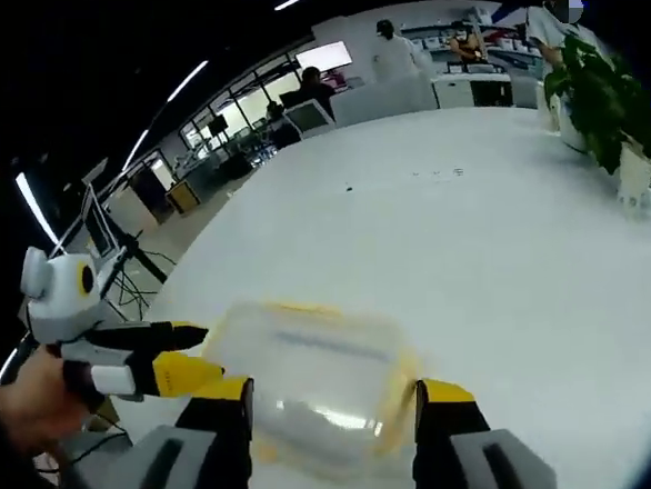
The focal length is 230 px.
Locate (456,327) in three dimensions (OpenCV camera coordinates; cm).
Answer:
(11.8, 7.2, 17.8)

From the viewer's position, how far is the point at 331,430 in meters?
0.151

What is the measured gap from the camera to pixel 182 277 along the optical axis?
0.497 metres

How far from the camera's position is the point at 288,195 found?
0.563 meters

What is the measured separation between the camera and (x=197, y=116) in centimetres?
494.0

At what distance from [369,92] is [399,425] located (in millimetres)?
1055

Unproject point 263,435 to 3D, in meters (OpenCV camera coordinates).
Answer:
(-0.062, 0.181, 0.164)

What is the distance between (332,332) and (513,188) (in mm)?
344

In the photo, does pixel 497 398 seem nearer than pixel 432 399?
No

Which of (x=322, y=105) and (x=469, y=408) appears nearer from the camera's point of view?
(x=469, y=408)

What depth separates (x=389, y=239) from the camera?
0.986 ft

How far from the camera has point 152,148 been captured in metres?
4.728

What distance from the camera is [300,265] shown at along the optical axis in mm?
335

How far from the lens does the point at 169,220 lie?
5.265 meters

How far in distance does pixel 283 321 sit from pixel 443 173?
14.10 inches

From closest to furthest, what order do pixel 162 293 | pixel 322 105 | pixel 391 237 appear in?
pixel 391 237
pixel 162 293
pixel 322 105

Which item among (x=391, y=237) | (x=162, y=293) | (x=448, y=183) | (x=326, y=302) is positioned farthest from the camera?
(x=162, y=293)

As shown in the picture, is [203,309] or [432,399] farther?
[203,309]

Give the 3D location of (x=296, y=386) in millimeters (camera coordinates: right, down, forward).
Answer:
(-30, 137, 197)

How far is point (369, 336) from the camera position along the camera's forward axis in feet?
0.688

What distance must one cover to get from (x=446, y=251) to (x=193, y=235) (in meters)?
3.781

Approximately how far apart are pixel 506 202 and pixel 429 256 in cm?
15.7

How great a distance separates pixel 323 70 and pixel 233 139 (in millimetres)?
3409
